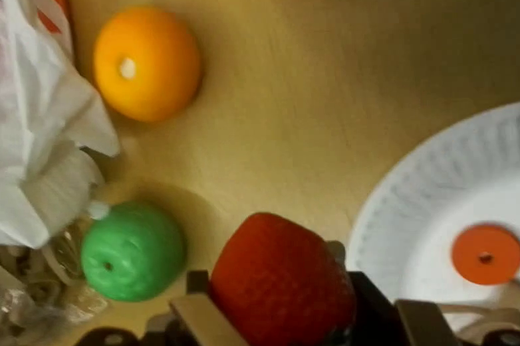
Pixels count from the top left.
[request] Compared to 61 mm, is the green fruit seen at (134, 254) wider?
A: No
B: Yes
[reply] B: Yes
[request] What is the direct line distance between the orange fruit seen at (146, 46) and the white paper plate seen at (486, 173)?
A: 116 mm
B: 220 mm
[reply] B: 220 mm
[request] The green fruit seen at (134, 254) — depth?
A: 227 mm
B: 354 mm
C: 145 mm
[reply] B: 354 mm
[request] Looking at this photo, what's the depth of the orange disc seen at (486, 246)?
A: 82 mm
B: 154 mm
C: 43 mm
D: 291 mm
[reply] D: 291 mm
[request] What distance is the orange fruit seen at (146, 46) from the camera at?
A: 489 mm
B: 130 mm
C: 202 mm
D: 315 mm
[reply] D: 315 mm
